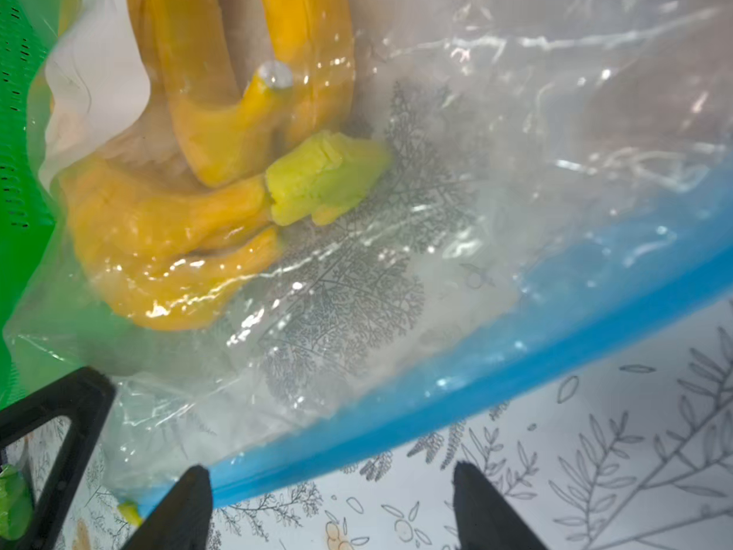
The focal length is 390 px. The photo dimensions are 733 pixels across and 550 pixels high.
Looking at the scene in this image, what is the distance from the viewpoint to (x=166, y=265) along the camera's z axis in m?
0.154

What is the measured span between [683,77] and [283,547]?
0.778ft

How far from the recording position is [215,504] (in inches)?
9.08

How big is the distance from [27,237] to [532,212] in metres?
0.239

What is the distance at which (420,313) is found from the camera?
149 mm

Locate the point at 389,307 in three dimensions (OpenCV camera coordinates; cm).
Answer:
(0.8, 1.2, 15.7)

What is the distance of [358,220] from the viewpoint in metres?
0.162

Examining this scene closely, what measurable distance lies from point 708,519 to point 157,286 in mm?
185

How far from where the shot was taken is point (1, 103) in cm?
21.2

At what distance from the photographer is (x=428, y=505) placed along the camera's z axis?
0.505 feet

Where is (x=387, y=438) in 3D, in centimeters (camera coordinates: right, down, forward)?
(0.7, 6.1, 16.3)

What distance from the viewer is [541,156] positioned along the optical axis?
0.398 ft

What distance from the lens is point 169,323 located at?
0.530 ft

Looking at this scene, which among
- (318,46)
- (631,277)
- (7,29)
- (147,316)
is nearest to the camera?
(631,277)

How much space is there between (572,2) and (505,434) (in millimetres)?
121

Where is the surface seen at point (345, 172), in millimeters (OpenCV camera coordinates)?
(-8, -36, 146)

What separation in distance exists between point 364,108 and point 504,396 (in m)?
0.109

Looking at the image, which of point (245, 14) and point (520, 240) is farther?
point (245, 14)

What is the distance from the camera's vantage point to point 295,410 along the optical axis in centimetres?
19.1

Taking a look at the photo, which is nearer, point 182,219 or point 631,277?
point 631,277

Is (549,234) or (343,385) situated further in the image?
(343,385)

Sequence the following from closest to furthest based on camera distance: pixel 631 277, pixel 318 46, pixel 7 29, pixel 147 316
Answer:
1. pixel 631 277
2. pixel 318 46
3. pixel 147 316
4. pixel 7 29

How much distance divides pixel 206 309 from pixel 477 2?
0.473ft
